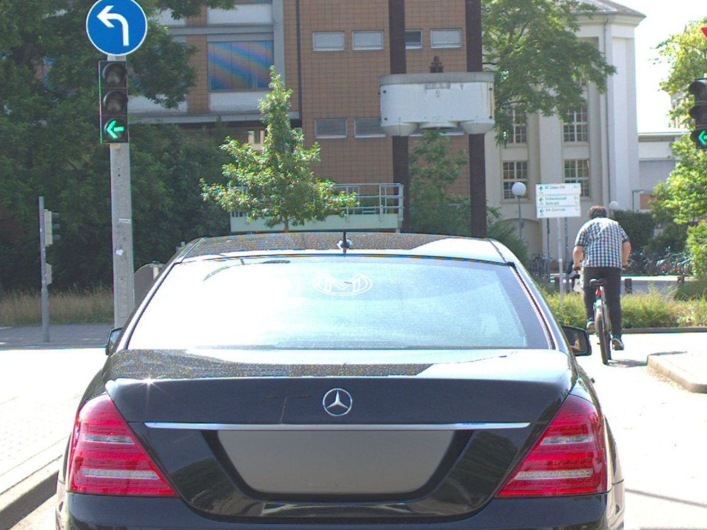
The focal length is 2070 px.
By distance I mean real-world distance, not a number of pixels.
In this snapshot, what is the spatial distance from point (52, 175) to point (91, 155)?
4.13 ft

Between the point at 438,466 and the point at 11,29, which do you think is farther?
the point at 11,29

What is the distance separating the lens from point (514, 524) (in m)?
5.91

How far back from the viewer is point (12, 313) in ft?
191

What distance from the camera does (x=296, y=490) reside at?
603 centimetres

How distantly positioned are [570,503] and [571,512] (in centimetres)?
3

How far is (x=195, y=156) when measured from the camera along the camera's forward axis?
66977 mm

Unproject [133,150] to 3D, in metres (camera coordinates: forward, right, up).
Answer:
(61.16, -6.47, 3.33)

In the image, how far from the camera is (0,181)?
5781 centimetres

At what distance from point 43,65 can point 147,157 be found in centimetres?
1058

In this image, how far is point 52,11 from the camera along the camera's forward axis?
194 feet

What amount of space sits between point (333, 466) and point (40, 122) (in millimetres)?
53461

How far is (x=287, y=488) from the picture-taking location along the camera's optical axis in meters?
5.97

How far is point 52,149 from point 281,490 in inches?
2313

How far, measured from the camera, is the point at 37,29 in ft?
193

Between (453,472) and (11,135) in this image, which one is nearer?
(453,472)

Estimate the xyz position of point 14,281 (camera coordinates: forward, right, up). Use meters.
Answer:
(64.04, -10.42, -0.48)

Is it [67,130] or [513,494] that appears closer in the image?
[513,494]

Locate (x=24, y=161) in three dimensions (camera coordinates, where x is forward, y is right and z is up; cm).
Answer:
(5784, -913, 285)

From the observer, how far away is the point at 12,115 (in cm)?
5936

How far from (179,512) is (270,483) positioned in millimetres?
278
